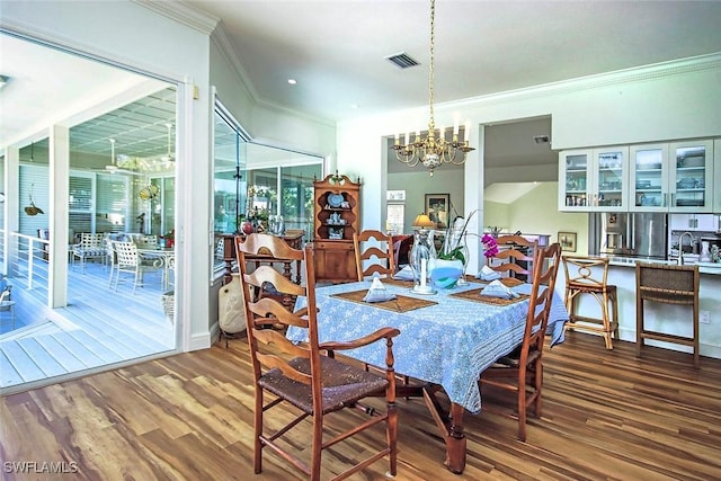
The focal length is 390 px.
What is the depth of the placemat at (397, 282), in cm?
265.1
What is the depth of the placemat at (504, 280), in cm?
277.6
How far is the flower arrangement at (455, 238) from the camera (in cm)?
256.8
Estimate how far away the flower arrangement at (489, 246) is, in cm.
259.2
